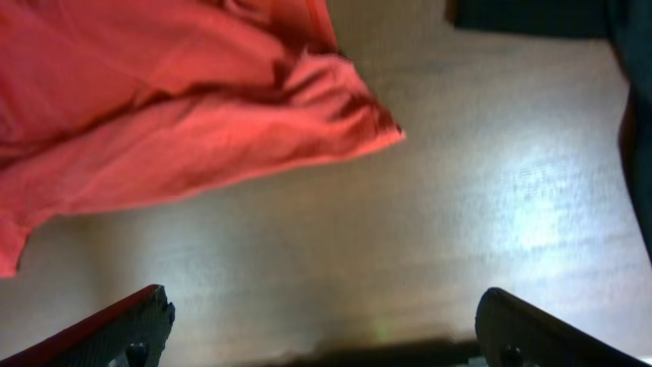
true distance the point at (67, 296) to the point at (415, 153): 467 millimeters
the point at (389, 160)/the point at (67, 296) farther from lens: The point at (67, 296)
Distance (the point at (389, 160), the point at (625, 22)): 189 millimeters
depth to the point at (103, 19): 270 millimeters
camera range to the point at (415, 153): 298 millimeters
the point at (207, 30) observed depth: 263 millimeters
deeper of the point at (601, 103) and the point at (625, 22): The point at (601, 103)
est. distance the point at (207, 30) to the point at (103, 19): 89 millimeters
